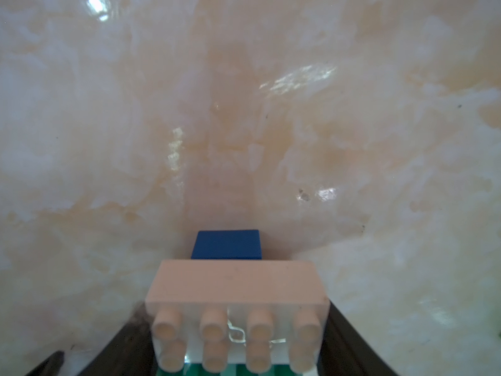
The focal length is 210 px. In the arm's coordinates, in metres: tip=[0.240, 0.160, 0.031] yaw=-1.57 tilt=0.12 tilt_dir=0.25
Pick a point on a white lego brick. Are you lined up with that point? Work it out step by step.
White lego brick: pixel (236, 302)
Going straight down, the gripper lands at: (233, 305)
Gap right in the picture ~ 0.002 m
Gap up in the picture ~ 0.023 m
Picture right, in the arm's axes = (cos(yaw), sin(yaw)) = (cos(-1.57), sin(-1.57)) = (0.001, -1.000)
Picture up, in the arm's axes = (-sin(yaw), cos(yaw)) = (1.000, 0.001)
Move = gap right * picture right + gap up * picture up = 0.002 * (0.001, -1.000) + 0.023 * (1.000, 0.001) = (0.023, -0.002) m
Target = tip + move = (0.240, 0.160) + (0.023, -0.002) = (0.263, 0.158) m
Distance to move = sqrt(0.023**2 + (-0.002)**2) = 0.023 m
Lined up (within 0.02 m)? 0.023 >= 0.02, so no
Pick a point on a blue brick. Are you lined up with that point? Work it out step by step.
Blue brick: pixel (227, 243)
Going straight down, the gripper lands at: (233, 305)
Gap right in the picture ~ -0.003 m
Gap up in the picture ~ 0.021 m
Picture right, in the arm's axes = (cos(yaw), sin(yaw)) = (cos(-1.57), sin(-1.57)) = (0.001, -1.000)
Picture up, in the arm's axes = (-sin(yaw), cos(yaw)) = (1.000, 0.001)
Move = gap right * picture right + gap up * picture up = -0.003 * (0.001, -1.000) + 0.021 * (1.000, 0.001) = (0.021, 0.003) m
Target = tip + move = (0.240, 0.160) + (0.021, 0.003) = (0.261, 0.163) m
Distance to move = sqrt(0.021**2 + 0.003**2) = 0.021 m
Lined up (within 0.02 m)? 0.021 >= 0.02, so no
